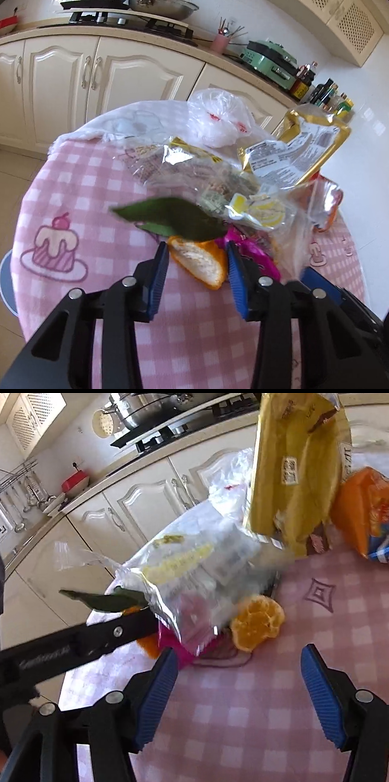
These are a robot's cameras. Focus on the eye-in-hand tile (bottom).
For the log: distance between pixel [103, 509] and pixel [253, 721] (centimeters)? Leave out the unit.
117.0
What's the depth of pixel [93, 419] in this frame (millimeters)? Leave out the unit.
1271
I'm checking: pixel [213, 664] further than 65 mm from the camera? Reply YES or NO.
YES.
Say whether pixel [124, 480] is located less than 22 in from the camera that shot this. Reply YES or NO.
NO.
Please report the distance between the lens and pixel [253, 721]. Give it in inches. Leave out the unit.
4.7
